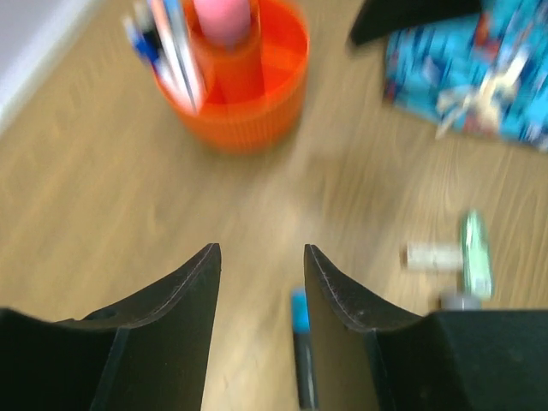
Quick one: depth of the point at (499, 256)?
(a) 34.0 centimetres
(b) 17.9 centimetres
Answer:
a
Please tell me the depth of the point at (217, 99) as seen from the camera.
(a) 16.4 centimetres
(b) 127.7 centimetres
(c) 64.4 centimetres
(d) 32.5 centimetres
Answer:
d
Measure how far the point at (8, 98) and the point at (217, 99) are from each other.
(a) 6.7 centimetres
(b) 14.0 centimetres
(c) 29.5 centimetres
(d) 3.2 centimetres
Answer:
c
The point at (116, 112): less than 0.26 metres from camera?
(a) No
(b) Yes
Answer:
a
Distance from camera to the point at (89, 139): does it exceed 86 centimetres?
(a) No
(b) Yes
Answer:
a
